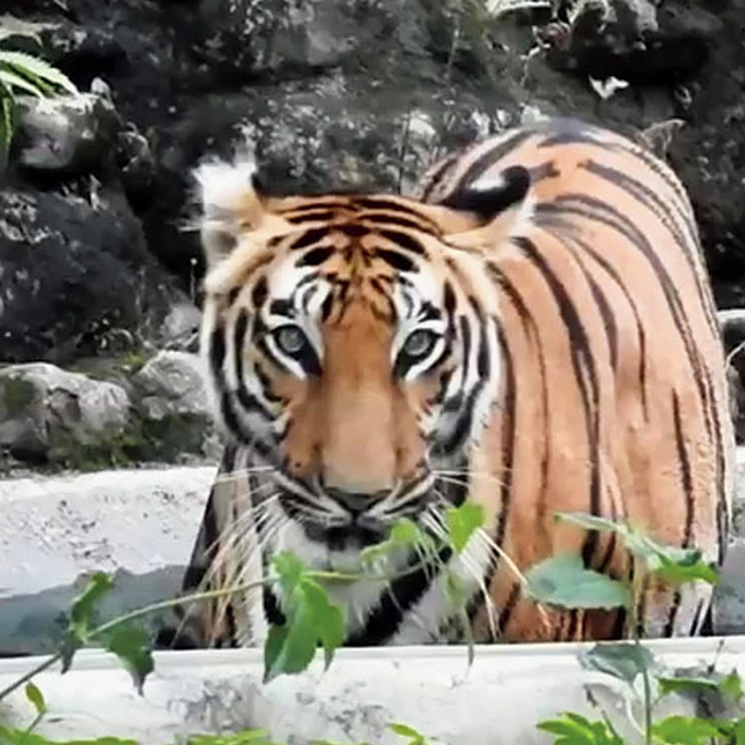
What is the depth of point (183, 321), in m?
17.144
